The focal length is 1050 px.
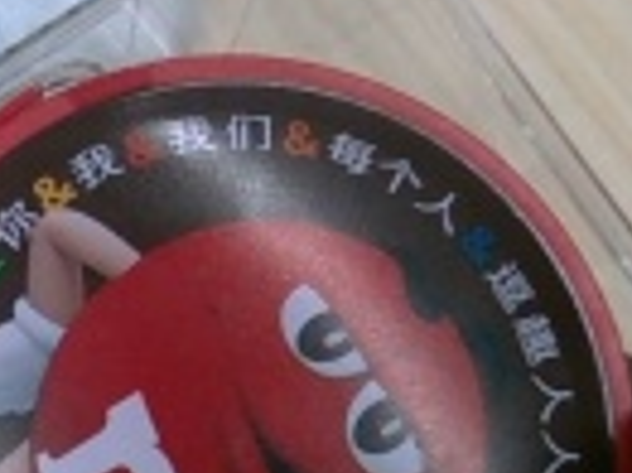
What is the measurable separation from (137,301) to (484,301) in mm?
26

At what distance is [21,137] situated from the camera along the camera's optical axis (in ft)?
0.255

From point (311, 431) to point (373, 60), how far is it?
5.55 inches

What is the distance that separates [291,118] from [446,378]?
0.89 inches

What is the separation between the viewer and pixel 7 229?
0.076m

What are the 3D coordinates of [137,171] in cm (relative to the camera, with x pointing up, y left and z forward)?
(0.5, 1.3, 7.8)

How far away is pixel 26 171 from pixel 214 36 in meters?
0.128

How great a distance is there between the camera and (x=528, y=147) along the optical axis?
214mm

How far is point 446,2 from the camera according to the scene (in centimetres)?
21.7

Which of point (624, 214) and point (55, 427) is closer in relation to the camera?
point (55, 427)

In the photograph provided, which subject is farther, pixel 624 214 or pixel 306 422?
pixel 624 214

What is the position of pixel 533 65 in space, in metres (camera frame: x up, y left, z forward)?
(0.033, -0.041, 0.219)

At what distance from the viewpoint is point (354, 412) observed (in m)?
0.078

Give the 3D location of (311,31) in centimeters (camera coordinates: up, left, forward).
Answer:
(3.9, 0.2, 20.8)

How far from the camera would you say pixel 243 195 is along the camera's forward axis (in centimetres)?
7.9

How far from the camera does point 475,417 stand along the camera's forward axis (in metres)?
0.081

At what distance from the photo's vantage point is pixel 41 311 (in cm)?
7.5

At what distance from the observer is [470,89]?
214 mm

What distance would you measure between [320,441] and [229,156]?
0.073 feet

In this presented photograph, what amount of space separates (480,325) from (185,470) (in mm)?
25
